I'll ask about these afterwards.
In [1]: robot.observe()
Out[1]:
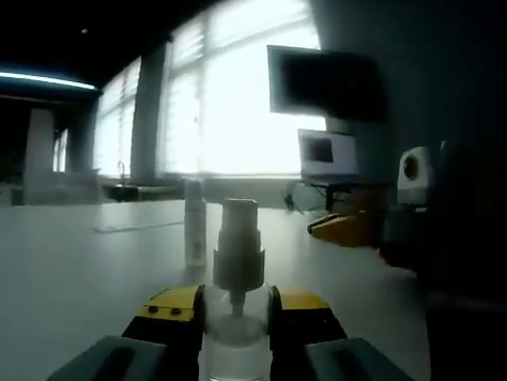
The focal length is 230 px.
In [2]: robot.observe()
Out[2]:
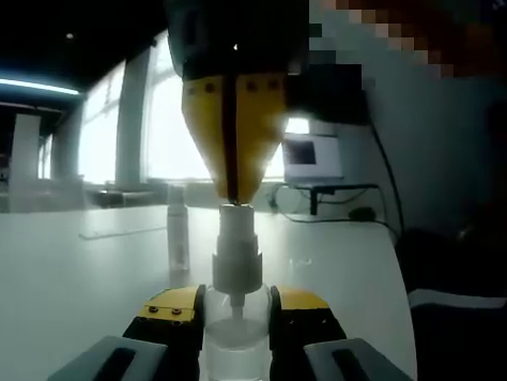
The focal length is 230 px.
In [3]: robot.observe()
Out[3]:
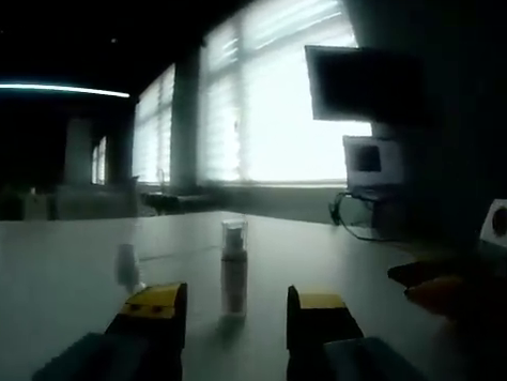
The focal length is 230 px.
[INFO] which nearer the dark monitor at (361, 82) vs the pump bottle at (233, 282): pump bottle
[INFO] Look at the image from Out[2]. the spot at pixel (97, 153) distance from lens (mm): 2849
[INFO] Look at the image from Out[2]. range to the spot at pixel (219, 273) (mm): 88
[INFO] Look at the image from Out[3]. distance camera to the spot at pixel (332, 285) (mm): 336
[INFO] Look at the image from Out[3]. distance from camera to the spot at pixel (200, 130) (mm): 2347
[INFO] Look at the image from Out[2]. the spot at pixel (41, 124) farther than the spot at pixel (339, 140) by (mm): 2163
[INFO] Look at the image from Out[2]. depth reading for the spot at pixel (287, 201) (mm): 1218
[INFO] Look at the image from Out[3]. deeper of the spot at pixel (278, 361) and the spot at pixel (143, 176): spot at pixel (143, 176)
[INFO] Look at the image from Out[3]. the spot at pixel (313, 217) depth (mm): 1454
